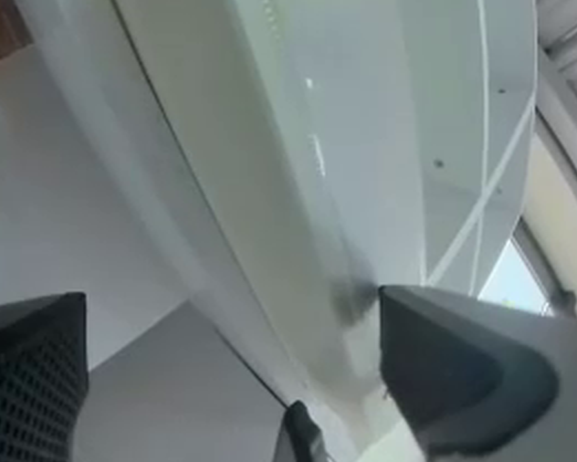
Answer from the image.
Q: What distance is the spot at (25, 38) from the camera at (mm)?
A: 496 mm
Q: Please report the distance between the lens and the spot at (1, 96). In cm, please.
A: 50.2 cm
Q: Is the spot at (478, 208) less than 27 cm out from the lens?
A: no
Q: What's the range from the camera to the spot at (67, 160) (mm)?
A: 577 mm
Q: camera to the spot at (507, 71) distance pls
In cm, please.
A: 51.0 cm
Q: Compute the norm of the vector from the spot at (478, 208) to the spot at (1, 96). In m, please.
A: 0.872 m
